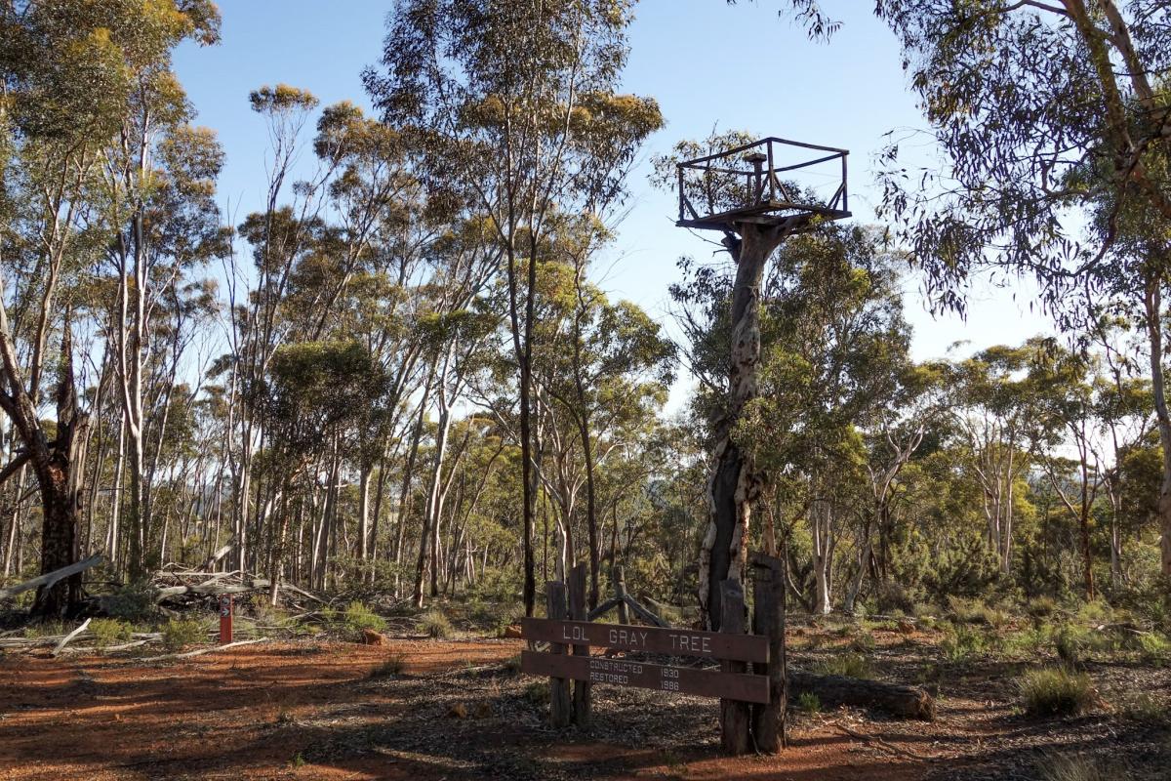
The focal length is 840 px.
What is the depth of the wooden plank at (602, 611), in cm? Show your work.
Edges: (587, 620), (620, 598)
Physical size ~ 42.8 cm
Size in pixels = sqrt((620 - 587)**2 + (620 - 598)**2) = 40 px
Depth = focal length * physical size / size in pixels = 840 * 42.8 / 40 = 898.8 cm
